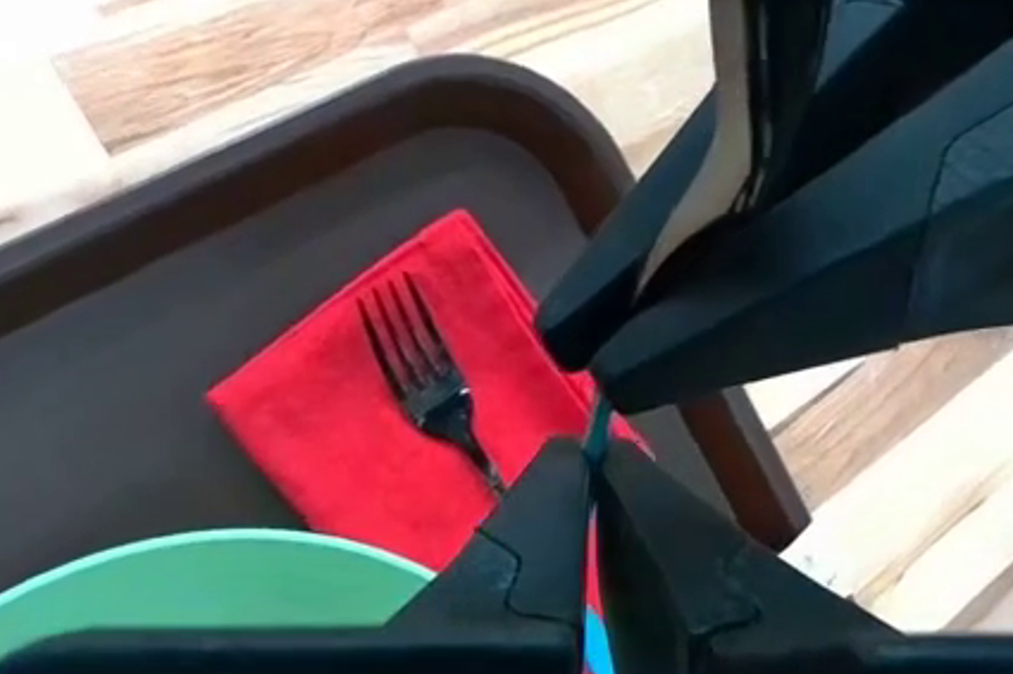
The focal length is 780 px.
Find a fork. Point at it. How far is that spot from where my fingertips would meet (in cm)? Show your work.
Where the fingertips would meet: pixel (599, 479), depth ≈ 11.0 cm
Fork: pixel (423, 377), depth ≈ 28.4 cm
Forward = object depth − fingertip depth = 28.4 − 11.0 = 17.4 cm
Right of the fingertips ≈ -4.9 cm
Down from the fingertips ≈ -0.7 cm
Distance = √(forward² + right² + down²) = √(17.4² + (-4.9)² + (-0.7)²) = 18.1 cm
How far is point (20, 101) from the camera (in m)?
0.25
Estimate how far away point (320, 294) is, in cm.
27.9
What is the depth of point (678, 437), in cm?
32.4
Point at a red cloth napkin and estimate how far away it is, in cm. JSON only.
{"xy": [382, 484], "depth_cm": 27.9}
